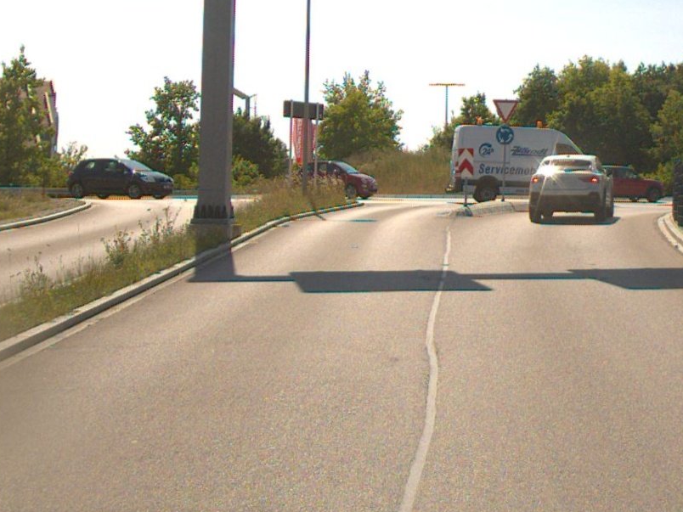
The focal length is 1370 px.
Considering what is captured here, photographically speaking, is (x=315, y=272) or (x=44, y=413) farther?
(x=315, y=272)

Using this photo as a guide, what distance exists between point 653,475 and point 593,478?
0.32 m

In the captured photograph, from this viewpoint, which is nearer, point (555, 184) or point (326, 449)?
point (326, 449)

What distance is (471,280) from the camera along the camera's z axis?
17.6m

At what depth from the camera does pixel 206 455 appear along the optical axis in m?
7.57

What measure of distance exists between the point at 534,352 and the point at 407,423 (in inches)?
123

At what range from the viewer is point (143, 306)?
15.2 m

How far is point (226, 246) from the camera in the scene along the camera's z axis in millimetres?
23820

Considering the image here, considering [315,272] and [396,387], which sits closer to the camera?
[396,387]

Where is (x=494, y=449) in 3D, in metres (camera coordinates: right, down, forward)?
(0.83, 1.00, 7.44)

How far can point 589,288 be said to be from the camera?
16.2 m

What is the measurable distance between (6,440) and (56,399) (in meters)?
1.26

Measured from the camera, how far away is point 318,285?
17175mm

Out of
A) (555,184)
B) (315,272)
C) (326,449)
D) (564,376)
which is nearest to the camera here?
(326,449)

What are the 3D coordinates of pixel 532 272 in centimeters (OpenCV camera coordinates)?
(261, 21, 1871)

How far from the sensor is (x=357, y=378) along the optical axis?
10.1m

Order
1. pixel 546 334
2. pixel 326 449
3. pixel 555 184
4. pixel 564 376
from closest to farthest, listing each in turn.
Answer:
pixel 326 449, pixel 564 376, pixel 546 334, pixel 555 184

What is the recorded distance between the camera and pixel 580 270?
61.5 ft

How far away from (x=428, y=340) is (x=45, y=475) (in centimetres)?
530

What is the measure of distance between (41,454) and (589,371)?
4.22 m

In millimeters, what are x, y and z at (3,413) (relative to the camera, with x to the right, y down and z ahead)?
(-2116, 935, 8989)

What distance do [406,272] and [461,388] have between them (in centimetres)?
962

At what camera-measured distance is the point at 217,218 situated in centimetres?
2547
